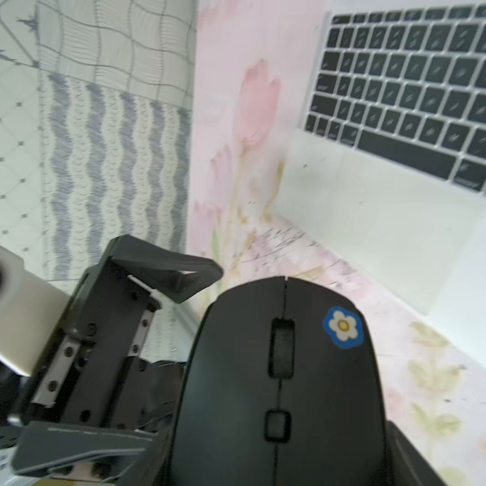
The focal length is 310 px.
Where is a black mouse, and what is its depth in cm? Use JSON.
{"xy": [278, 470], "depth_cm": 7.3}
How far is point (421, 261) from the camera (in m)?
0.235
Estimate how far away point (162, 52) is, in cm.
60.9
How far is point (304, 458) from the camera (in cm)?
7.5
